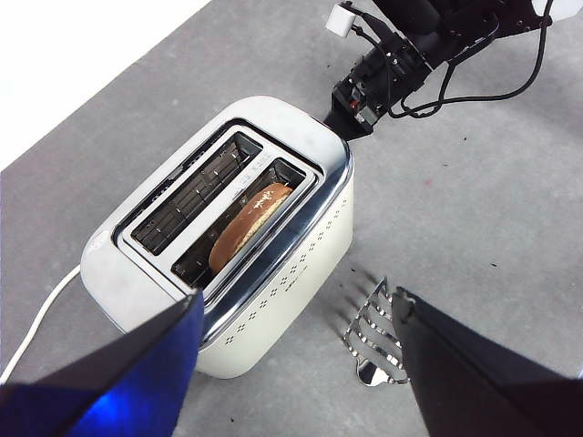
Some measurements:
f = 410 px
<question>Measure the straight-line distance from the spot at column 158, row 127 to the bread @ column 250, row 219.
1: 22.7cm
2: 36.9cm
3: 14.0cm
4: 59.8cm</question>
<answer>2</answer>
<question>Would you say the spot at column 219, row 85 is behind the bread @ column 250, row 219, depth-wise, from the camera's view?
1: Yes
2: No</question>
<answer>1</answer>
<question>Please report the distance between the lens and the spot at column 158, row 127.
1: 242.4cm
2: 468.6cm
3: 64.9cm
4: 125.4cm</question>
<answer>3</answer>
<question>What's the camera depth reading for the spot at column 550, row 320?
1: 23.8cm
2: 45.6cm</question>
<answer>2</answer>
<question>Determine whether the spot at column 211, row 408 or the spot at column 23, row 256 is closer to the camera.
1: the spot at column 23, row 256
2: the spot at column 211, row 408</question>
<answer>2</answer>
